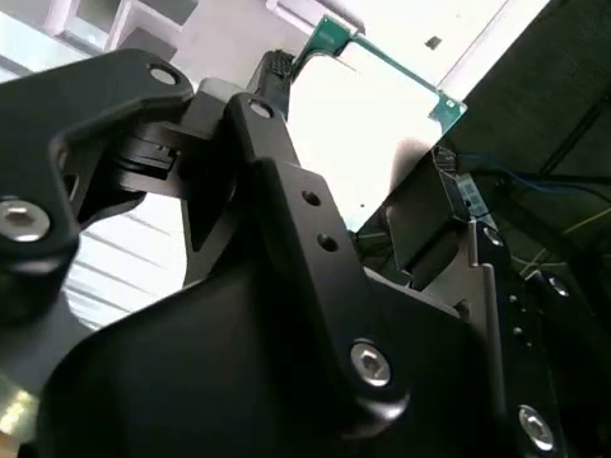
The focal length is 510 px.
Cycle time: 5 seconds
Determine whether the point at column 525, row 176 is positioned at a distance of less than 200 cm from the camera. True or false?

True.

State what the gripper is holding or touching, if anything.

The gripper appears to be at the edge of a flat, green-edged board with a bright white middle, though the contact point is hard to see.

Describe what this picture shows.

A close-up from a robot's wrist camera shows black gripper linkages with silver screws, with a green-edged board, white surfaces and some cables beyond them.

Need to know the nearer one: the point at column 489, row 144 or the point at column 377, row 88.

The point at column 377, row 88.

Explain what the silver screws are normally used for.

They are normally used to fasten parts together.

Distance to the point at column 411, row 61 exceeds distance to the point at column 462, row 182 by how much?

About 16.9 cm.

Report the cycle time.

The cycle time is 5 seconds.

